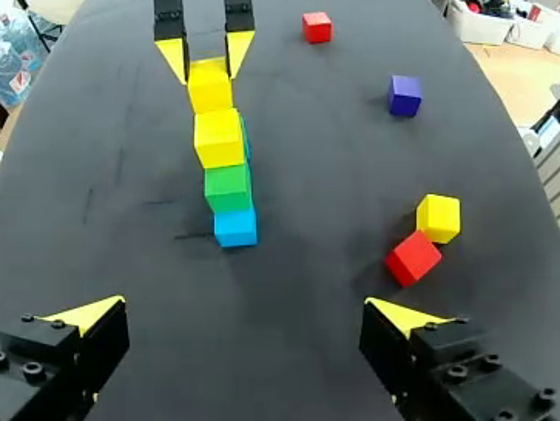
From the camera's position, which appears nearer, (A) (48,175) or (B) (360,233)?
(B) (360,233)

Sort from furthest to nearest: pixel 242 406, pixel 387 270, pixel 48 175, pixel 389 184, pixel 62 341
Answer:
pixel 48 175 → pixel 389 184 → pixel 387 270 → pixel 242 406 → pixel 62 341

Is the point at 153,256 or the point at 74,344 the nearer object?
the point at 74,344

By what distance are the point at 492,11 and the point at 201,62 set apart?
205.2 centimetres

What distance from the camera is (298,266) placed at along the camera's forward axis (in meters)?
0.264

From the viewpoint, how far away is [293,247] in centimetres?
27.0

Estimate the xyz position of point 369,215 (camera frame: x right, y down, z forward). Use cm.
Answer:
(7.9, 0.5, 27.9)

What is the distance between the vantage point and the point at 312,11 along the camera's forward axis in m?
0.417

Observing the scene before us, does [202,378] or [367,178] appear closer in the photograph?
[202,378]

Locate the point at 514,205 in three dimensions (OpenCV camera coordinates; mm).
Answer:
(245, 1, 273)

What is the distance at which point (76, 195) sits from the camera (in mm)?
300

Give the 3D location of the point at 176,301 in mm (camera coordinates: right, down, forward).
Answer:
(-84, 77, 253)

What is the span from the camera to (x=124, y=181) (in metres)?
0.304

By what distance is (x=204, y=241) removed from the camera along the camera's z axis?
10.85 inches

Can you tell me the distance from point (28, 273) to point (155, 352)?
16.9cm

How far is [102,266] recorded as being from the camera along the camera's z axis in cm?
26.6

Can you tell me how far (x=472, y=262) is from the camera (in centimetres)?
25.4

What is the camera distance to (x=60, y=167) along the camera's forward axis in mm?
317

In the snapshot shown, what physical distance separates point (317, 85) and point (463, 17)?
67.56 inches

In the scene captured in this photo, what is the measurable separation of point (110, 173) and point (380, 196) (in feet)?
0.895

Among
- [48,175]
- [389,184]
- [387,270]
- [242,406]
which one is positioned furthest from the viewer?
[48,175]

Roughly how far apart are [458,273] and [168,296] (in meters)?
0.250

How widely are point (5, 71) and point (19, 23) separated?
1.148 ft
